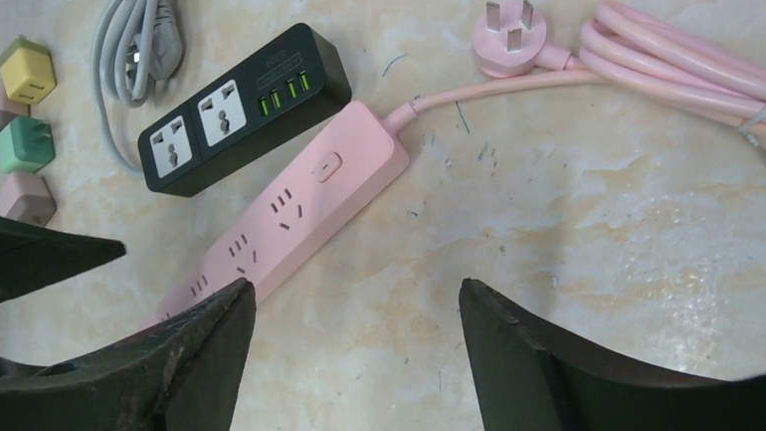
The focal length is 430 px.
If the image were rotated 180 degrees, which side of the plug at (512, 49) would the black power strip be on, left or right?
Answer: right
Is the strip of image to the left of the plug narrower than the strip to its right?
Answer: no
